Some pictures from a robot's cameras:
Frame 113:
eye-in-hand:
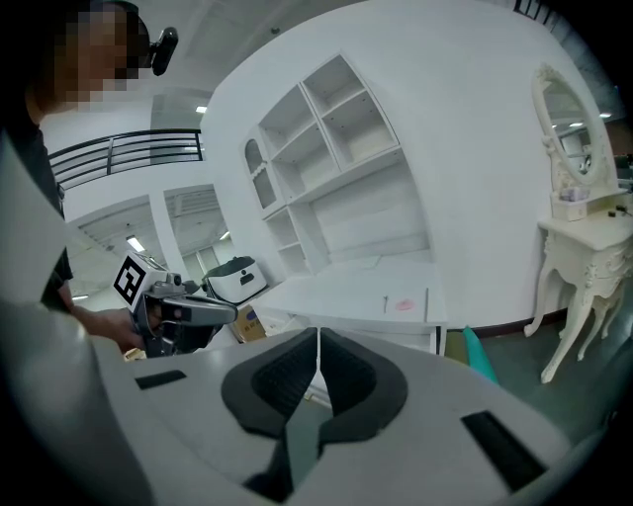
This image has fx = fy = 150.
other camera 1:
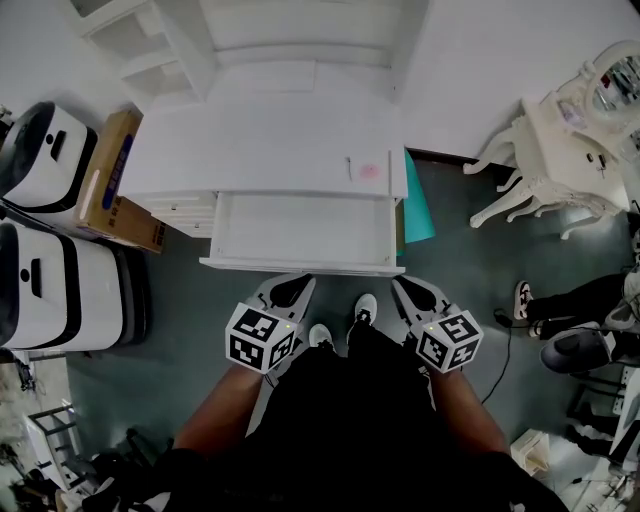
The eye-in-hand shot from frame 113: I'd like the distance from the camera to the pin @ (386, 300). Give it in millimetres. 463
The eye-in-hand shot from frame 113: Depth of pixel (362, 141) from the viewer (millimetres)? 734
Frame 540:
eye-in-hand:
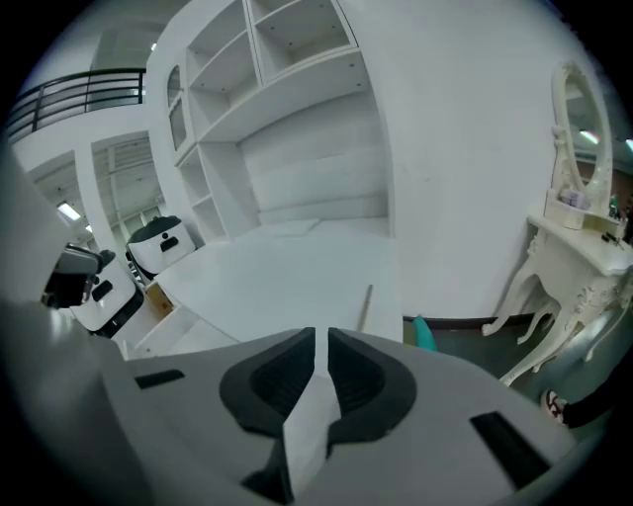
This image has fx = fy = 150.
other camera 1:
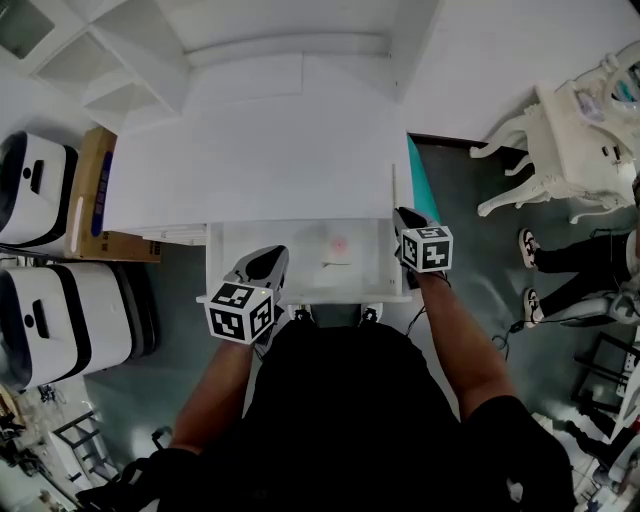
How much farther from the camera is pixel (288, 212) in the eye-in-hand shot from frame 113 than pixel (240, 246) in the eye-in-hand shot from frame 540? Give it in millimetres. 417
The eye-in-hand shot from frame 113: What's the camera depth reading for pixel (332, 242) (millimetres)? 1111
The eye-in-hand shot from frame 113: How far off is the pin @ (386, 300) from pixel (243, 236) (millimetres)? 1867
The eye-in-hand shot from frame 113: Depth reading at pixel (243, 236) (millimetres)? 1833
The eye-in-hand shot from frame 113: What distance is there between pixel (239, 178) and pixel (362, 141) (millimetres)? 1413
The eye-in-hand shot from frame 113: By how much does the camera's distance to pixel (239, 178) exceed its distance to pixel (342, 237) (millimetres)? 452
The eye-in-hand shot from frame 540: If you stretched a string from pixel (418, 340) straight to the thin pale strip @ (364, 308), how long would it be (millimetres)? 776
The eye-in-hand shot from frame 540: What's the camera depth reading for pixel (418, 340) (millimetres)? 667
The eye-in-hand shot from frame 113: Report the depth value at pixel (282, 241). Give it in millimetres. 1163
